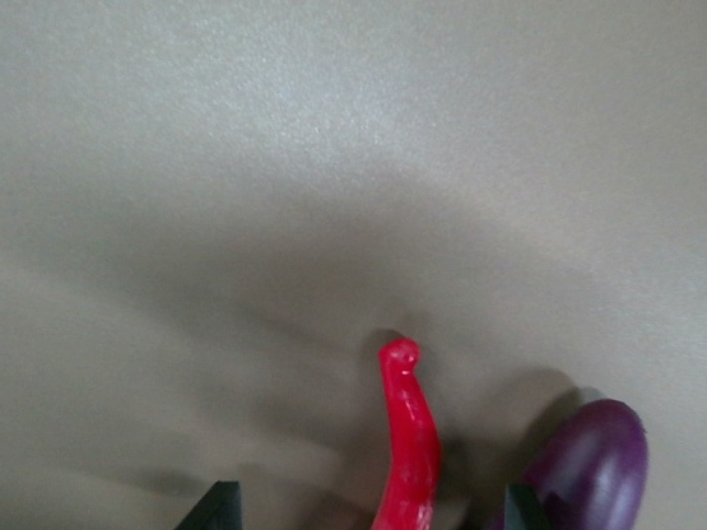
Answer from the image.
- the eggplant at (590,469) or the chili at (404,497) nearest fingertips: the chili
